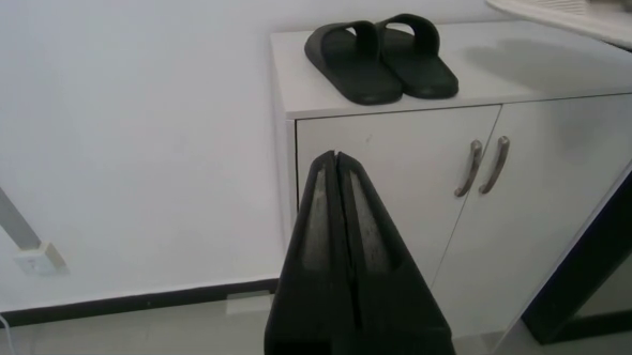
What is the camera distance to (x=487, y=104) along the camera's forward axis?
17.68 inches

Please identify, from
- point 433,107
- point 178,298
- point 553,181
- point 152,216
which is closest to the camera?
point 433,107

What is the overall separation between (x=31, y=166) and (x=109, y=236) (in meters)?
0.247

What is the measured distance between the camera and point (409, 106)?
0.425 m

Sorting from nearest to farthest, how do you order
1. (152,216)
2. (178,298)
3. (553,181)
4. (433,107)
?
(433,107) < (553,181) < (152,216) < (178,298)

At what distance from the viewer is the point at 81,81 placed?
0.627 metres

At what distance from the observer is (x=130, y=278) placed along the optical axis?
3.227ft

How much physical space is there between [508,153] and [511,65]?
0.133 meters

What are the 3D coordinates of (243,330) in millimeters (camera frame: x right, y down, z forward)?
(-217, 461, 1041)

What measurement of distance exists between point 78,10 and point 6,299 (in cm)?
86.5

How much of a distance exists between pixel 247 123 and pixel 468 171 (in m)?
0.443

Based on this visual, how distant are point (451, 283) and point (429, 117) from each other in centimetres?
43.6

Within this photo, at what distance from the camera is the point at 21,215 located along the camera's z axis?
781mm

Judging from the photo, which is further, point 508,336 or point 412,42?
point 508,336

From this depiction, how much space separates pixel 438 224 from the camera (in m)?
0.588

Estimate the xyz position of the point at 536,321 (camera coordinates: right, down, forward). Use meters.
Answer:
(0.656, 0.430, 1.050)

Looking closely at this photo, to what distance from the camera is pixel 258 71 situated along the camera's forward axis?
67.5 cm

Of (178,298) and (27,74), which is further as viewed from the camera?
(178,298)

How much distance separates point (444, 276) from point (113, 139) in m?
0.728

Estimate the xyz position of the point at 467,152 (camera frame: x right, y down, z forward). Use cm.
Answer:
(21.2, -3.5, 49.4)

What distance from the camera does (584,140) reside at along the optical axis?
525 mm

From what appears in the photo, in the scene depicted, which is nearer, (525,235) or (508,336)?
(525,235)

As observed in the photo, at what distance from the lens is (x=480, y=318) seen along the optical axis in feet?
2.816
